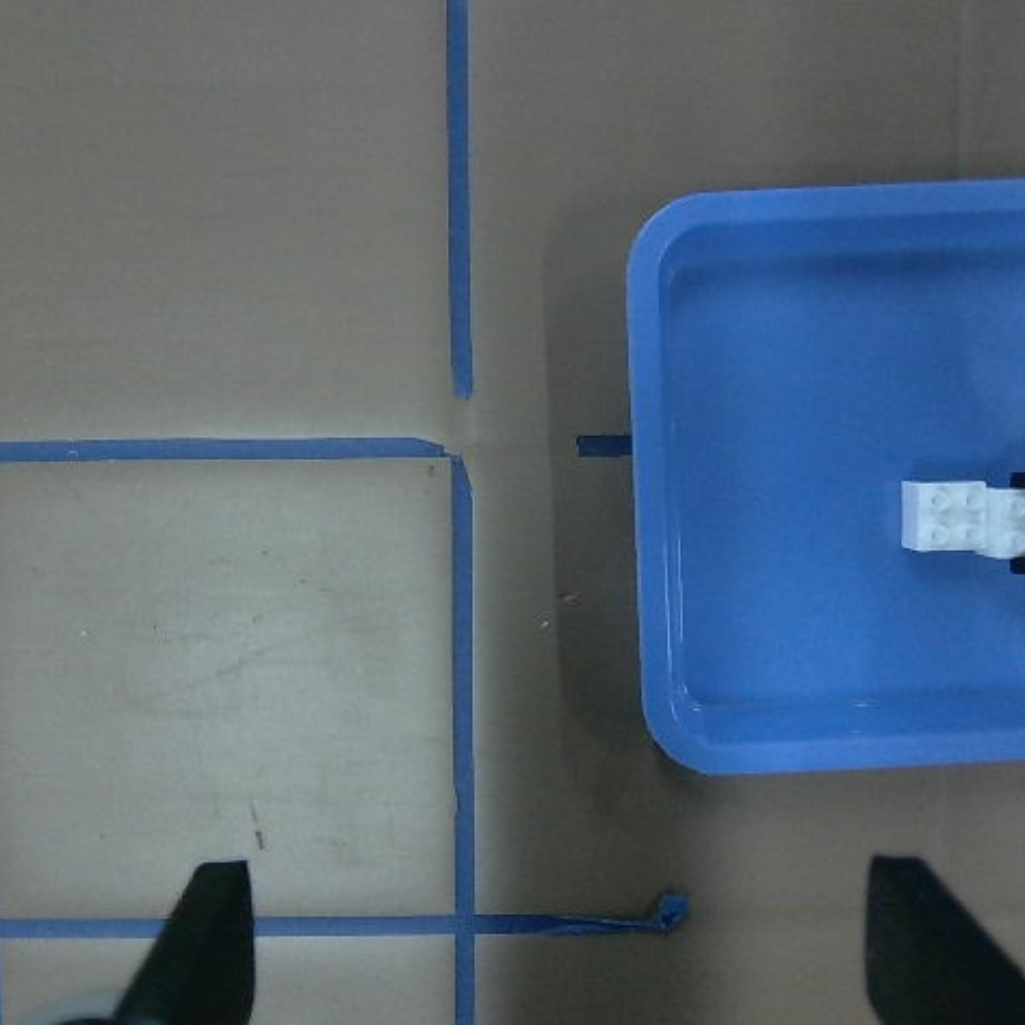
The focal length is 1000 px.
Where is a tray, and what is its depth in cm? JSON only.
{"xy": [839, 343], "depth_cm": 48.4}
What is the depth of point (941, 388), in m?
0.486
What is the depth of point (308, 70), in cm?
47.6
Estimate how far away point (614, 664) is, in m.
0.498
